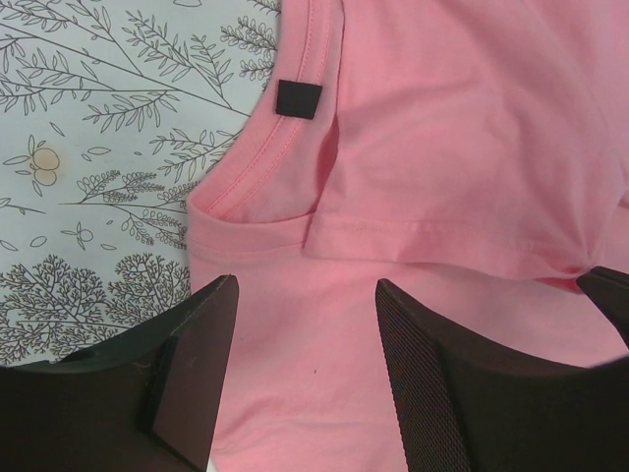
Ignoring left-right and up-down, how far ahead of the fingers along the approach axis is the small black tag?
86 mm

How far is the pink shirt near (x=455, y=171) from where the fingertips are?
119 mm

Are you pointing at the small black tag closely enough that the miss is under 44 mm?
Yep

